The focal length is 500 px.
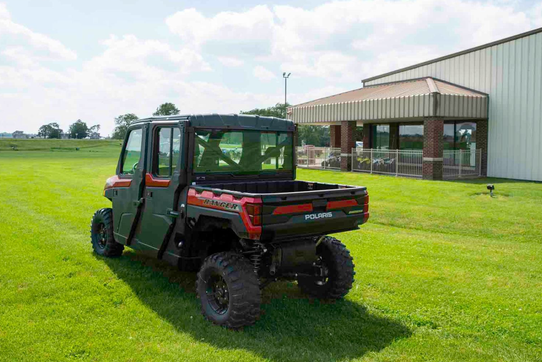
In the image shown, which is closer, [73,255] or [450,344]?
[450,344]

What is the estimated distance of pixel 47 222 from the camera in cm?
1203

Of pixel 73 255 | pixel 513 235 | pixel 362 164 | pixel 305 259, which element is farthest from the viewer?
pixel 362 164

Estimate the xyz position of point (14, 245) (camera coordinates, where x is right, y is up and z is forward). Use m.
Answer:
(-4.94, -1.23, 9.50)

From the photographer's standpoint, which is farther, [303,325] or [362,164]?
[362,164]

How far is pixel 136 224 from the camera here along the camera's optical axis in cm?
725

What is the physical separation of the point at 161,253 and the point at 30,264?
290 cm

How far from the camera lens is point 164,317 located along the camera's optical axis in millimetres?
6009

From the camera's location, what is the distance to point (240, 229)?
17.6 feet

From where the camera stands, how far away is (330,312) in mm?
6291

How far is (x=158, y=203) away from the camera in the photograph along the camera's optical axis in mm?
6703

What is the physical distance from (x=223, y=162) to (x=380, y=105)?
19.8 m

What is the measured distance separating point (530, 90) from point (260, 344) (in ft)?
71.7

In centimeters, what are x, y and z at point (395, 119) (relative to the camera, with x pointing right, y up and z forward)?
(683, 337, 2773)

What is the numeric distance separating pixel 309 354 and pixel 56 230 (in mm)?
7839

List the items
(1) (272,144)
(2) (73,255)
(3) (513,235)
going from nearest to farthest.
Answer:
1. (1) (272,144)
2. (2) (73,255)
3. (3) (513,235)

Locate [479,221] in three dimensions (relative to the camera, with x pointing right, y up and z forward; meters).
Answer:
(5.27, -1.02, 12.98)

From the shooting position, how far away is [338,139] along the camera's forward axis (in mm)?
32638

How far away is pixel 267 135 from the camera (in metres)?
7.21

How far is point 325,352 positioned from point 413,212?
32.0ft

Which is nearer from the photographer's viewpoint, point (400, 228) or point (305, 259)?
point (305, 259)

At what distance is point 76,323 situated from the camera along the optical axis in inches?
225

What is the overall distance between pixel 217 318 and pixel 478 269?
15.8ft
